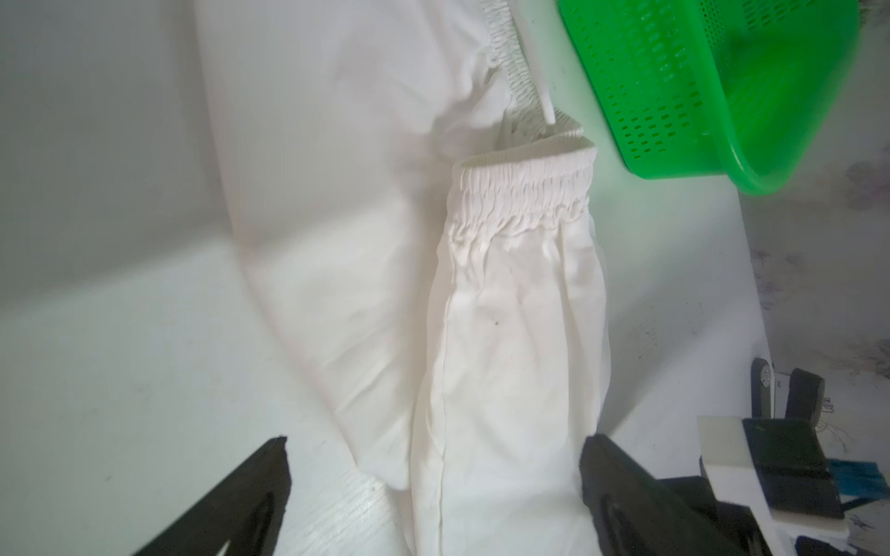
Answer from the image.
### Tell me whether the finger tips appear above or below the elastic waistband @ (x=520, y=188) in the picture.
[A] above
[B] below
[B]

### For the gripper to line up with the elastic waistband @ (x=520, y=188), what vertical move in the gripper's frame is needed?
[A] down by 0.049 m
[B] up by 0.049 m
[B]

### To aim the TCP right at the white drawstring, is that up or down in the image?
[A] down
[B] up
[B]

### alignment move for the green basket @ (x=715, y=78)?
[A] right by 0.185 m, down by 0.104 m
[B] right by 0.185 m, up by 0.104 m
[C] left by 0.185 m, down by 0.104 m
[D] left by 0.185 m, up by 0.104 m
[B]

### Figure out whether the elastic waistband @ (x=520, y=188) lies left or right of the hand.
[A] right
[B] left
[A]

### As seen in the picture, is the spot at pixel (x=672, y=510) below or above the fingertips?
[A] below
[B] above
[A]

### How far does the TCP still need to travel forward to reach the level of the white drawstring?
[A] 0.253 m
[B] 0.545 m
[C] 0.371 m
[A]

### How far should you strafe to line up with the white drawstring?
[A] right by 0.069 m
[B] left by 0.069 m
[A]

